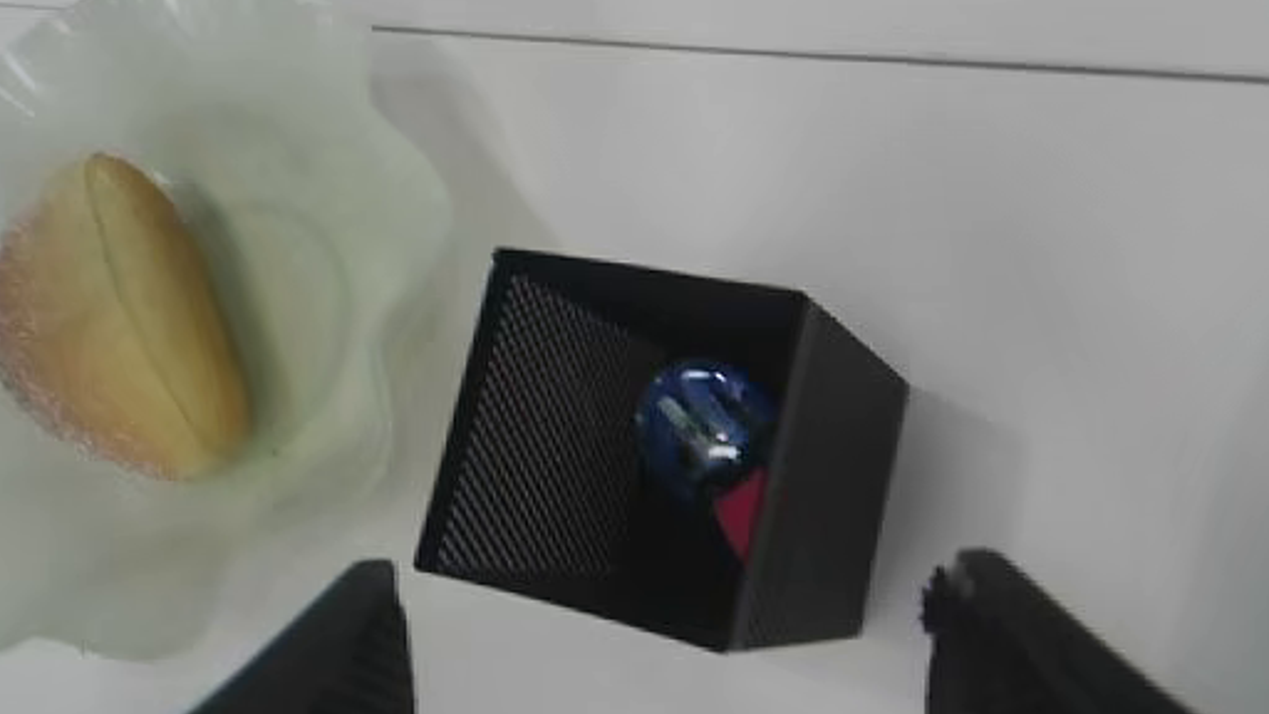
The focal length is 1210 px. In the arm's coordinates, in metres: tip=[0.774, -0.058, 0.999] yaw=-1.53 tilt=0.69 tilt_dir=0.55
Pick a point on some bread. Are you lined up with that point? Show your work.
Bread: at (105, 333)
Spot straight below the gripper: (952, 554)
Error right in the image ≈ -0.244 m
Error up in the image ≈ 0.067 m
Image right, in the arm's axes = (cos(yaw), sin(yaw)) = (cos(-1.53), sin(-1.53)) = (0.041, -0.999)
Image up, in the arm's axes = (-sin(yaw), cos(yaw)) = (0.999, 0.041)
Move = error right × image right + error up × image up = -0.244 × (0.041, -0.999) + 0.067 × (0.999, 0.041) = (0.057, 0.247) m
Goal = tip + move = (0.774, -0.058) + (0.057, 0.247) = (0.831, 0.189) m
Distance to move = √(0.057² + 0.247²) = 0.253 m
Lined up (within 0.02 m)? 0.253 ≥ 0.02, so no
